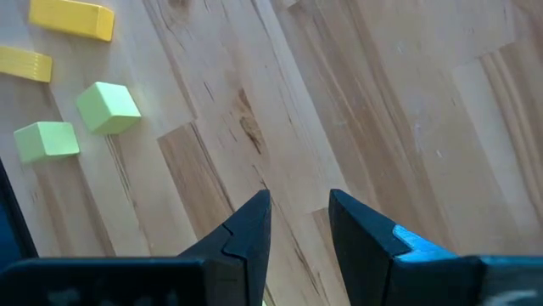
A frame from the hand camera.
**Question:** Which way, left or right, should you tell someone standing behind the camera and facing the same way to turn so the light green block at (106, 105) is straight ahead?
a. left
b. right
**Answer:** a. left

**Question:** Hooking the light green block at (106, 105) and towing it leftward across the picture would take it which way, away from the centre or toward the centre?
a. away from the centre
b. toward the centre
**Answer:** a. away from the centre

